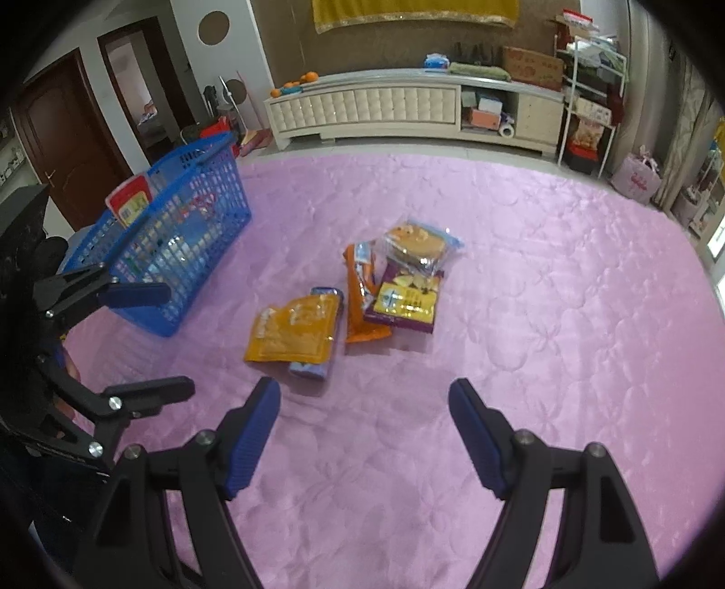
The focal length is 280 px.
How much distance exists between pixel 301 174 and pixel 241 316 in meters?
0.27

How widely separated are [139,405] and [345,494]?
143mm

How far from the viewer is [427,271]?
0.770ft

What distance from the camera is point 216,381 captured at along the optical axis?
0.740 ft

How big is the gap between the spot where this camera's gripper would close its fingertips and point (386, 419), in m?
0.08

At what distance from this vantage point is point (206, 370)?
233 mm

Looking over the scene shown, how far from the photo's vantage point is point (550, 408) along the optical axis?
6.69 inches

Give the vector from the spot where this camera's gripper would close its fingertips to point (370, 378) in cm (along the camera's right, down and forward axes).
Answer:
(0.5, 1.6, 8.1)

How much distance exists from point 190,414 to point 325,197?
0.31 metres

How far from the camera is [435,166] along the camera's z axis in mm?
370

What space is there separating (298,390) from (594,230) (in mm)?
402

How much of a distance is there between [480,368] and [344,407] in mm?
109

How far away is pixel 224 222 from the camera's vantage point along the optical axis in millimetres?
307

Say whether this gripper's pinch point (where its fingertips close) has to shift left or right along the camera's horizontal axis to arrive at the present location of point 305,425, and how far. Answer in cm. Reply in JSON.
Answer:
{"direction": "left", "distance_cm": 4.5}

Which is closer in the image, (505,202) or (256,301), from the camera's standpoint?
(256,301)

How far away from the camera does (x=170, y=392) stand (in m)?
0.11

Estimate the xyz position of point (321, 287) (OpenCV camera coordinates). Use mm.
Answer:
(-37, -20, 243)

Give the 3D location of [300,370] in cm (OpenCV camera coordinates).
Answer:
(-4.8, 4.6, 20.3)

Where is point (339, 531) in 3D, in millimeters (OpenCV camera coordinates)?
(-17, 154, 147)

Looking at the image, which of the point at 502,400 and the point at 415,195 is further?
the point at 415,195

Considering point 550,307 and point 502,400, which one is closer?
point 502,400

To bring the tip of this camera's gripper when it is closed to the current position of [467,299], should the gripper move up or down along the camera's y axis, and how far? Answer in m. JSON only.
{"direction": "up", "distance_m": 0.046}

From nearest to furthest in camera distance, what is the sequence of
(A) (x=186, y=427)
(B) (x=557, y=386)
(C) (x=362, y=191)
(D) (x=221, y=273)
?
1. (B) (x=557, y=386)
2. (A) (x=186, y=427)
3. (D) (x=221, y=273)
4. (C) (x=362, y=191)

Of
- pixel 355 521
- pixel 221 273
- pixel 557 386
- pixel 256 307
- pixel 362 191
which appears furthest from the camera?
pixel 362 191

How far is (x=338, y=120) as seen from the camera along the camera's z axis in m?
1.32

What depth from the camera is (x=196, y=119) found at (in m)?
2.29

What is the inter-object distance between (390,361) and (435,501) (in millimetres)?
113
